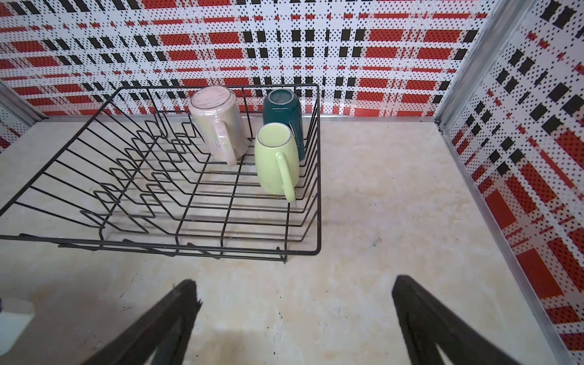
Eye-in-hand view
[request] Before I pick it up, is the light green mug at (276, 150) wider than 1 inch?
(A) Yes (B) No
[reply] A
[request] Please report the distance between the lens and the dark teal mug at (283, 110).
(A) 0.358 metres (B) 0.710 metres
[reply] A
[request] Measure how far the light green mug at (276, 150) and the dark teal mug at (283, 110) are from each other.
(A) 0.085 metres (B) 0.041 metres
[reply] A
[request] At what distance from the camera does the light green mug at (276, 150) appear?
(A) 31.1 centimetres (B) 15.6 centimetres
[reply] A
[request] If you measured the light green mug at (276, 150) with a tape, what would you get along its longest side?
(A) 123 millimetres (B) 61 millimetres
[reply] A
